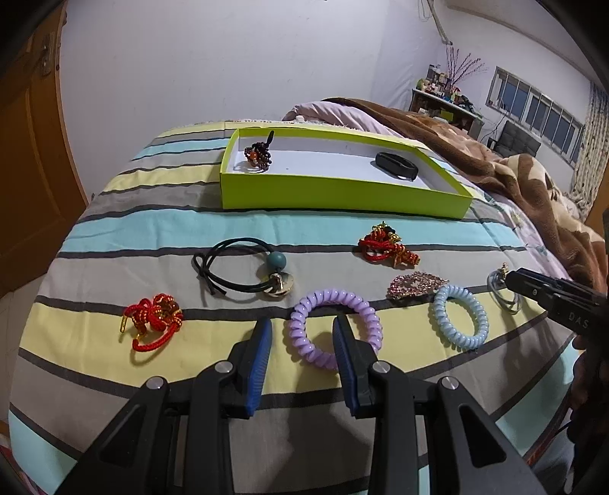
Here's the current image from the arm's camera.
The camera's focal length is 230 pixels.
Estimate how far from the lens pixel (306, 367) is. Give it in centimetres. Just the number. 11.3
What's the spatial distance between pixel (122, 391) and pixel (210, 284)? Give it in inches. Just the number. 3.4
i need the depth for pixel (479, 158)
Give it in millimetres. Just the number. 786
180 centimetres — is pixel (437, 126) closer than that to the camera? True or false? True.
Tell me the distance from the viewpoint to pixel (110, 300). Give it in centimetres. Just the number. 11.8
